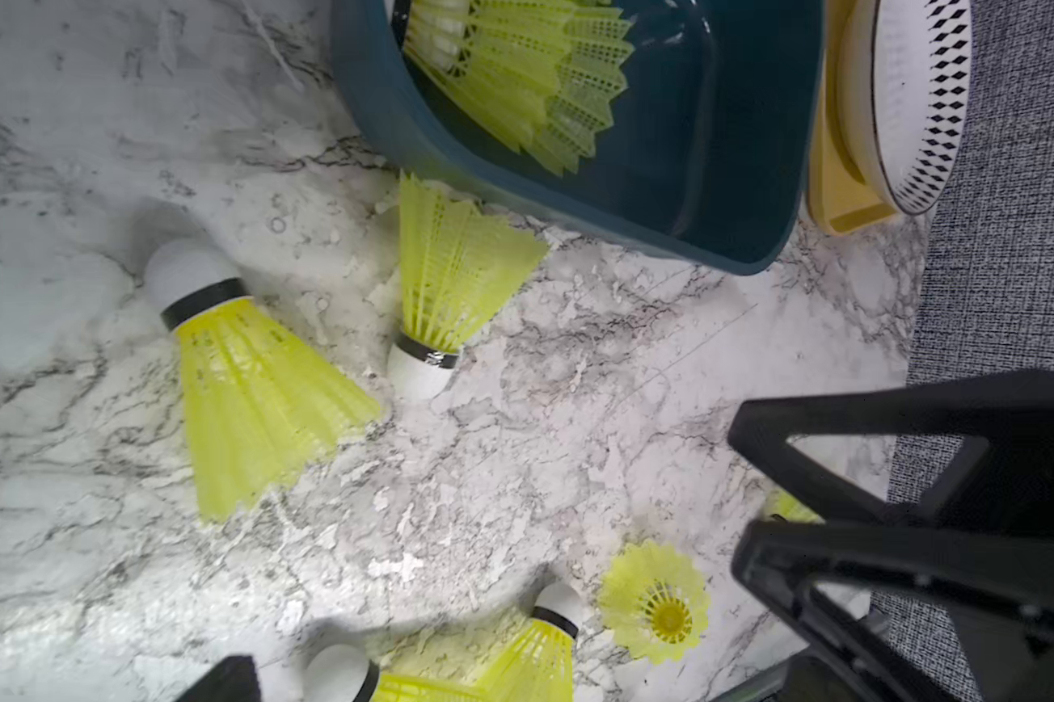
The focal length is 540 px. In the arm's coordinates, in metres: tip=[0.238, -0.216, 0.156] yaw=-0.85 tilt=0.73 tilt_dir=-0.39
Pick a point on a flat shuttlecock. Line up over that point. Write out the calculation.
Flat shuttlecock: pixel (265, 409)
Going straight down, the gripper lands at: (274, 463)
Error right in the picture ≈ -0.013 m
Error up in the picture ≈ 0.030 m
Picture right, in the arm's axes = (cos(yaw), sin(yaw)) = (cos(-0.85), sin(-0.85)) = (0.660, -0.751)
Picture up, in the arm's axes = (-sin(yaw), cos(yaw)) = (0.751, 0.660)
Move = error right × picture right + error up × picture up = -0.013 × (0.660, -0.751) + 0.030 × (0.751, 0.660) = (0.014, 0.030) m
New position = tip + move = (0.238, -0.216) + (0.014, 0.030) = (0.252, -0.186) m
Distance to move = √(0.014² + 0.030²) = 0.033 m
Already lined up (within 0.02 m)? 0.033 ≥ 0.02, so no
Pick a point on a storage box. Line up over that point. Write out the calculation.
Storage box: pixel (751, 132)
Going straight down, the gripper lands at: (274, 463)
Error right in the picture ≈ 0.255 m
Error up in the picture ≈ 0.140 m
Picture right, in the arm's axes = (cos(yaw), sin(yaw)) = (cos(-0.85), sin(-0.85)) = (0.660, -0.751)
Picture up, in the arm's axes = (-sin(yaw), cos(yaw)) = (0.751, 0.660)
Move = error right × picture right + error up × picture up = 0.255 × (0.660, -0.751) + 0.140 × (0.751, 0.660) = (0.273, -0.099) m
New position = tip + move = (0.238, -0.216) + (0.273, -0.099) = (0.511, -0.315) m
Distance to move = √(0.273² + (-0.099)²) = 0.290 m
Already lined up (within 0.02 m)? 0.290 ≥ 0.02, so no
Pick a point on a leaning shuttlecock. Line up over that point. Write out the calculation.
Leaning shuttlecock: pixel (449, 275)
Going straight down, the gripper lands at: (274, 463)
Error right in the picture ≈ 0.055 m
Error up in the picture ≈ 0.065 m
Picture right, in the arm's axes = (cos(yaw), sin(yaw)) = (cos(-0.85), sin(-0.85)) = (0.660, -0.751)
Picture up, in the arm's axes = (-sin(yaw), cos(yaw)) = (0.751, 0.660)
Move = error right × picture right + error up × picture up = 0.055 × (0.660, -0.751) + 0.065 × (0.751, 0.660) = (0.085, 0.002) m
New position = tip + move = (0.238, -0.216) + (0.085, 0.002) = (0.323, -0.214) m
Distance to move = √(0.085² + 0.002²) = 0.085 m
Already lined up (within 0.02 m)? 0.085 ≥ 0.02, so no
